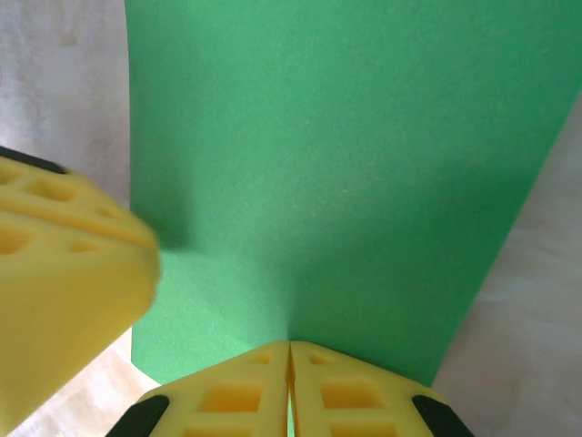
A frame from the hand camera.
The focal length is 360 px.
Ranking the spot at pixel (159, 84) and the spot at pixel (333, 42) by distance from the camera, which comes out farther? It's the spot at pixel (159, 84).
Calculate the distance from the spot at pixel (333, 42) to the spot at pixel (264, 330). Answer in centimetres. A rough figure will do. Approximately 7 cm.
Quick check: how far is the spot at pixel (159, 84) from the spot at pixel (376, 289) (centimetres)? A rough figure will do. roughly 8 cm
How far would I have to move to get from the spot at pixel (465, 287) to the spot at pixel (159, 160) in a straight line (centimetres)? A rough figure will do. The distance is about 9 cm.
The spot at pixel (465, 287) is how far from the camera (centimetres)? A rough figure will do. 7 cm.
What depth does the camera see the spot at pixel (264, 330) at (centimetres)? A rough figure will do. The spot at pixel (264, 330) sits about 10 cm away.
